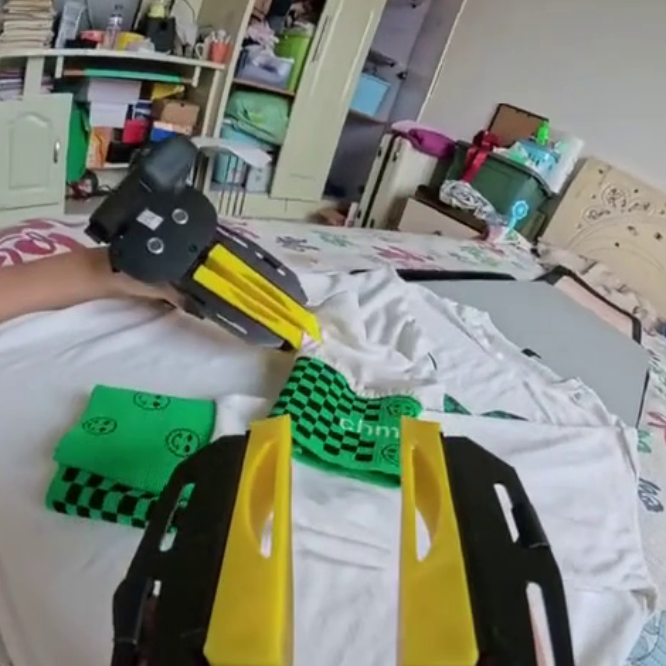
### I need the actual distance from the surface at column 621, row 184 to the surface at column 644, row 593, not the on-screen one. Tell me briefly.
It's about 2.85 m.

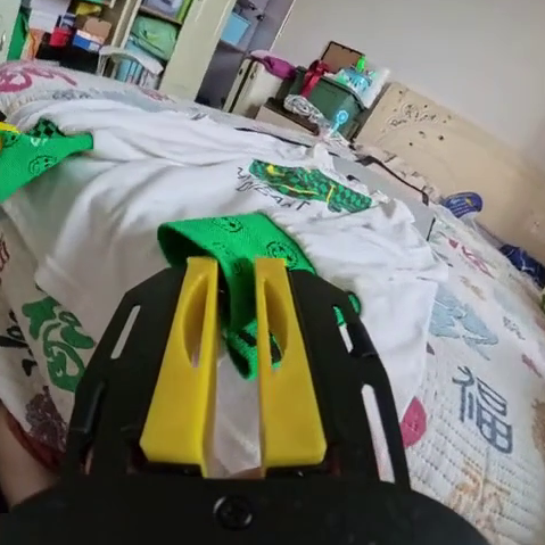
### I need the actual distance from the surface at column 178, row 57 to the surface at column 292, row 211, not the on-screen one. Tell me briefly.
It's about 3.40 m.

